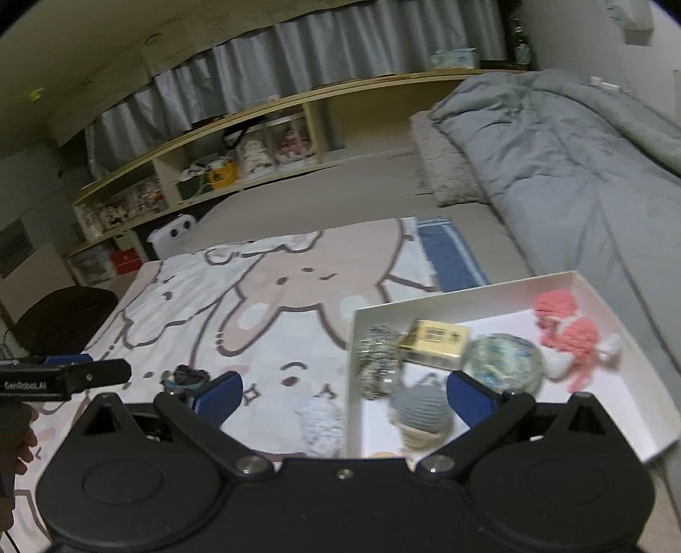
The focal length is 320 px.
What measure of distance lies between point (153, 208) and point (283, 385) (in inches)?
52.20

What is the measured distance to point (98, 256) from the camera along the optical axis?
1395 millimetres

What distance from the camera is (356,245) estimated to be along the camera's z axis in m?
0.600

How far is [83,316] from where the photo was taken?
937 millimetres

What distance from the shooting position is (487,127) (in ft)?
1.993

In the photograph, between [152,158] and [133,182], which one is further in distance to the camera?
[133,182]

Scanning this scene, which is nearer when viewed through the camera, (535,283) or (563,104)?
(535,283)

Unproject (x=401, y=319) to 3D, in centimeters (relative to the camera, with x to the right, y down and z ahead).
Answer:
(6.7, 3.0, 39.2)

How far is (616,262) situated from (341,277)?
43.0 cm

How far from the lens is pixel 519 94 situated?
2.021ft

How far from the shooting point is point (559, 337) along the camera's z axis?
28.9cm

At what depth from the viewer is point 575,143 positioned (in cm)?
45.8

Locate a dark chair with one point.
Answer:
[64,320]

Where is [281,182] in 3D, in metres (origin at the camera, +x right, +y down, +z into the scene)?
(-0.242, -0.418, 1.098)

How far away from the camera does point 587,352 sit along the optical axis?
0.261 metres

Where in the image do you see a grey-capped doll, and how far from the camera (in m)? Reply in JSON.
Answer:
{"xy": [421, 411], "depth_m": 0.260}

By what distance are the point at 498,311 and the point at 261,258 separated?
0.475 m

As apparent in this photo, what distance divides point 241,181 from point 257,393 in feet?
3.520

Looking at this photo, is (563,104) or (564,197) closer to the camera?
(564,197)
